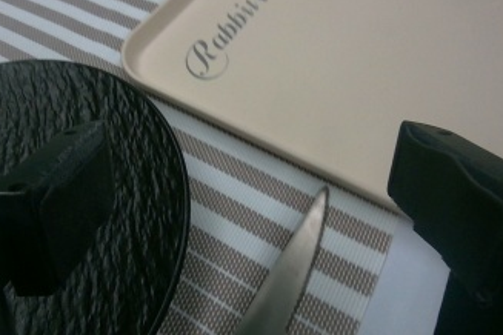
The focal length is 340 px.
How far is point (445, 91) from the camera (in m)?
0.209
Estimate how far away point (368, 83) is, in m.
0.214
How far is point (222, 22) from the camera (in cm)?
24.8
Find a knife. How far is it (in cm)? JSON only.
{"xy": [289, 268], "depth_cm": 15.9}
